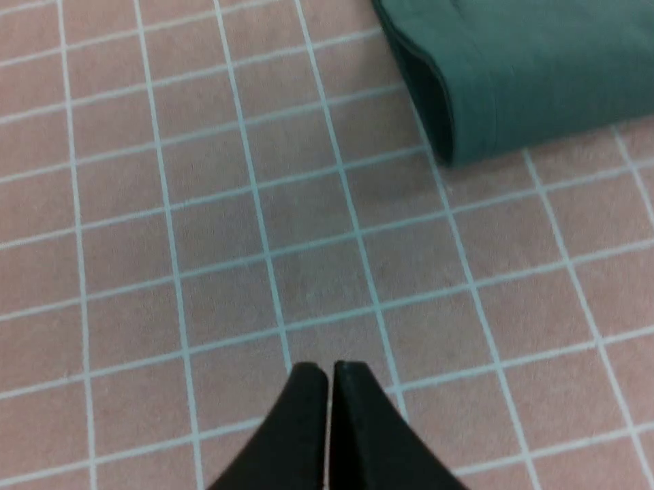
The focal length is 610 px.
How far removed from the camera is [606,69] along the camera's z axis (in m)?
0.304

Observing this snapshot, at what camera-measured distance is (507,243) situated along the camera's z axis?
0.309 metres

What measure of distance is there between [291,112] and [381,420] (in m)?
0.276

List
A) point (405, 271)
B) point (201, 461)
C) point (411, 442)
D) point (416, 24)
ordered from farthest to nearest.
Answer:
1. point (416, 24)
2. point (405, 271)
3. point (201, 461)
4. point (411, 442)

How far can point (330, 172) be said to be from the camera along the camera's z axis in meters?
0.331

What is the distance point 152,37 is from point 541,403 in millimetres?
298

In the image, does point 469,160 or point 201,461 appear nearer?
point 201,461

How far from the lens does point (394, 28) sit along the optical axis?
0.342m

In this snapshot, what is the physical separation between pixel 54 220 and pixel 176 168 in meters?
0.070

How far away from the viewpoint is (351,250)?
0.313 m

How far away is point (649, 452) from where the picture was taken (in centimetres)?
26.8

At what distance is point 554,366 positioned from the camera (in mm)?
285

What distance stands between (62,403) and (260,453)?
244 mm

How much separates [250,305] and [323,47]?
0.528 ft

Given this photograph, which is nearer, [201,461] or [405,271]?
[201,461]

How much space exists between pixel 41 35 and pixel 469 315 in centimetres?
30.6

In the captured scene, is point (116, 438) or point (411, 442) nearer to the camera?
point (411, 442)

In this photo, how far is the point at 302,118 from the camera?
0.345 metres

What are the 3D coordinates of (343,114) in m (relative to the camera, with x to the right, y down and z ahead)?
(0.009, -0.073, 0.344)

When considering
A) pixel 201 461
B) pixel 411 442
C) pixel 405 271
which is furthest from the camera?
pixel 405 271

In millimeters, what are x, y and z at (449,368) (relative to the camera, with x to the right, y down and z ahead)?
(57, 58, 287)

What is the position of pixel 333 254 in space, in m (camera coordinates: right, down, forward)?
(0.003, 0.005, 0.313)

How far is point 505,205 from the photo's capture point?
0.317 meters
